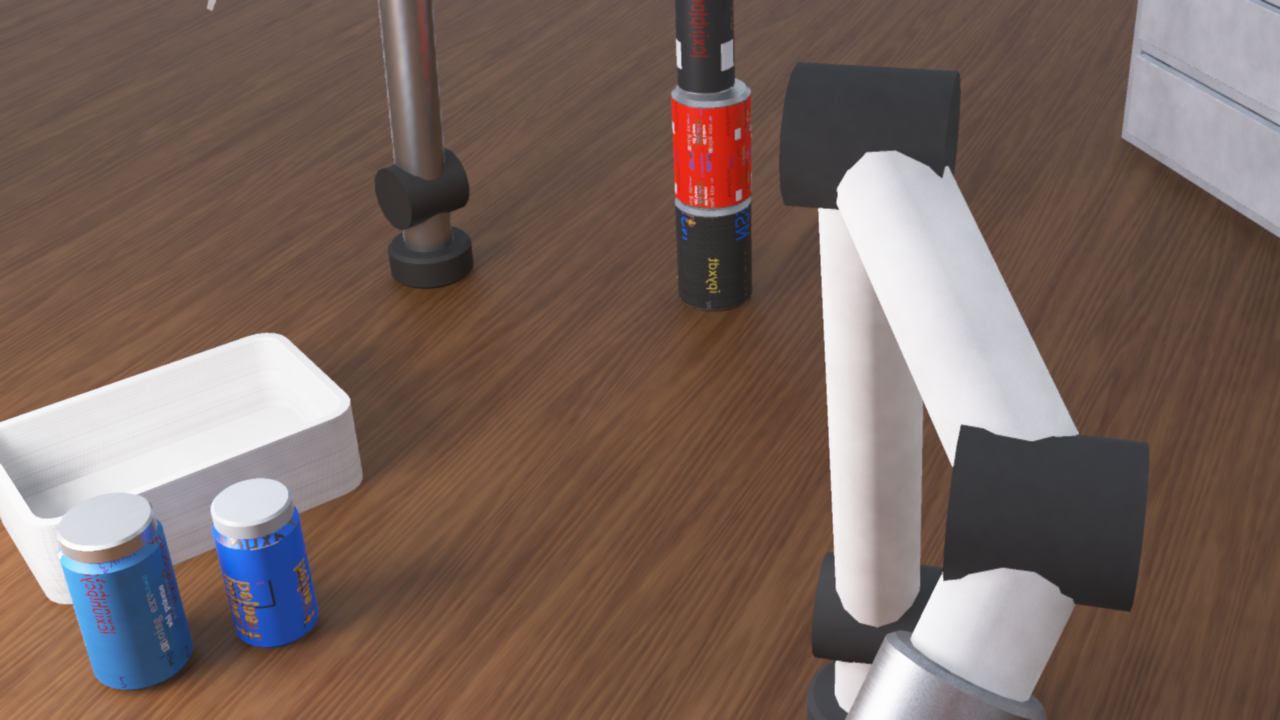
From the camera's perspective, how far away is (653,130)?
192.6 centimetres

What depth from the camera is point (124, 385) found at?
131.6cm

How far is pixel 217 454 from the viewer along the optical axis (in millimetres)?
1348

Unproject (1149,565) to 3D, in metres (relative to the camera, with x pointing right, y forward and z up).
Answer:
(0.383, 1.166, -0.155)

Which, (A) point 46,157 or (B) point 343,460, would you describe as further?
(A) point 46,157

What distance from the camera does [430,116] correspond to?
59.70 inches

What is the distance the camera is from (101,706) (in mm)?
1088

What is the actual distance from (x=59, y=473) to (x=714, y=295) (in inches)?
24.41

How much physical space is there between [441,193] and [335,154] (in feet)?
1.31

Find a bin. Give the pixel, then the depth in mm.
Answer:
(176, 438), 1367 mm

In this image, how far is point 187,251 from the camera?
66.84 inches

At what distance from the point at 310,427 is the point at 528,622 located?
25.1 centimetres

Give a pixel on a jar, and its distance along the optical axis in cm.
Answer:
(264, 562), 108.7 cm

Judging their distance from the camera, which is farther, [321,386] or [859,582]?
[321,386]

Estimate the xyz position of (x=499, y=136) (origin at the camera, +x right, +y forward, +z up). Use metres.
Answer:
(-0.175, 1.933, 0.279)

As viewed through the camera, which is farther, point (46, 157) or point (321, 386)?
point (46, 157)

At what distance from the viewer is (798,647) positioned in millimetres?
1106

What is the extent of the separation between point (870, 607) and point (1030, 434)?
343 millimetres

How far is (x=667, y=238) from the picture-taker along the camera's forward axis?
1670mm
